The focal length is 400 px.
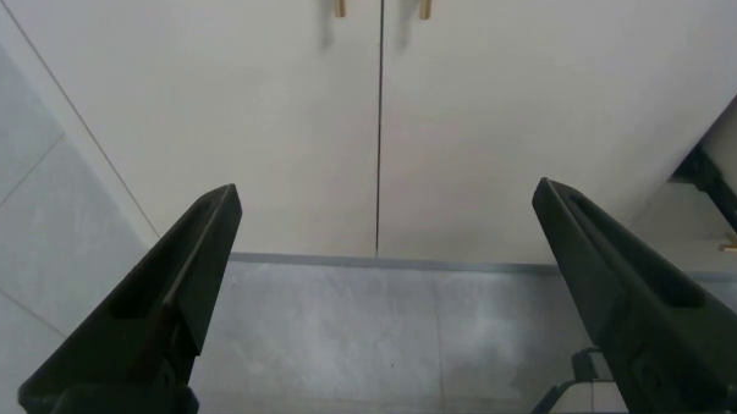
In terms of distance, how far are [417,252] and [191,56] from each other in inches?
17.96

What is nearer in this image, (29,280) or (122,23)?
(122,23)

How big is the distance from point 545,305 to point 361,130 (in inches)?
20.55

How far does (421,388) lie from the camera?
0.661 metres

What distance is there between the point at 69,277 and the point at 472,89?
22.82 inches

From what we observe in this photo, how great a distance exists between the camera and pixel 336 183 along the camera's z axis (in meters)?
0.572

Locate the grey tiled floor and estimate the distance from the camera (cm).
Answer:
(335,342), 71.2 cm

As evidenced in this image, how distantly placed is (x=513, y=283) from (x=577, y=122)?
40.6 cm

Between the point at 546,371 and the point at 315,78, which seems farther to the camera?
the point at 546,371

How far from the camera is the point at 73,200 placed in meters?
0.532

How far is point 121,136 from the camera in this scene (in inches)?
20.09

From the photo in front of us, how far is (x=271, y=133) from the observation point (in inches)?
19.82

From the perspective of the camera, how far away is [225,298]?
75.8cm

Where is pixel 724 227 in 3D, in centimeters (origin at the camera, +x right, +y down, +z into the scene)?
(55.0, 3.3, 62.3)

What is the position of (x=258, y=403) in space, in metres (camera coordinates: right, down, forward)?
(-0.179, 0.320, 0.640)

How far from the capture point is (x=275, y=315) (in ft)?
2.438

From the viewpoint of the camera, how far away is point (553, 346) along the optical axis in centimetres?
71.0

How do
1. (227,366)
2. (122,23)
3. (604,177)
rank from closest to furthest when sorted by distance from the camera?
(122,23), (604,177), (227,366)
